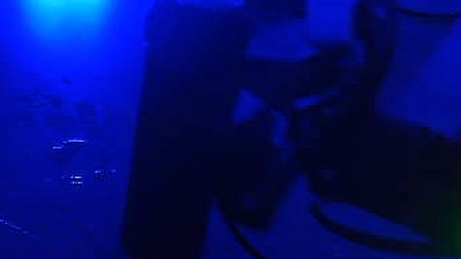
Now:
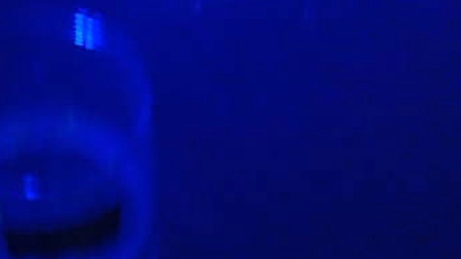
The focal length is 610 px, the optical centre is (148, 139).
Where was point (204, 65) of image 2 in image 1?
[84, 247]
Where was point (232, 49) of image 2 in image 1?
[113, 228]
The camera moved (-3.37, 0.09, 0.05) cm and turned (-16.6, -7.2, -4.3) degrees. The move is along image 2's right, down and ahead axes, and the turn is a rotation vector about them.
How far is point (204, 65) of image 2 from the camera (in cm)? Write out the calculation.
Same point in image 1: (84, 247)
Lens distortion: small
With the camera's turn undone = (84, 247) rotated by (16.6, 7.2, 4.3) degrees = (160, 67)
Shift in x = 160 − 204 = -44 px
Pixels from centre = 160 − 148 = 12 px
Depth = (focal length × move right − pixels from centre × move ahead) / shift = (610 × (-3.37) − 12 × 0.05) / (-44) = (-2055.7 − 0.6) / (-44) = -2056.3 / (-44) = 46.7 cm
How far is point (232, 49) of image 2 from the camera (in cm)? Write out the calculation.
Same point in image 1: (113, 228)
Lens distortion: small
With the camera's turn undone = (113, 228) rotated by (16.6, 7.2, 4.3) degrees = (190, 50)
Shift in x = 190 − 232 = -42 px
Pixels from centre = 190 − 148 = 42 px
Depth = (focal length × move right − pixels from centre × move ahead) / shift = (610 × (-3.37) − 42 × 0.05) / (-42) = (-2055.7 − 2.1) / (-42) = -2057.8 / (-42) = 49.0 cm
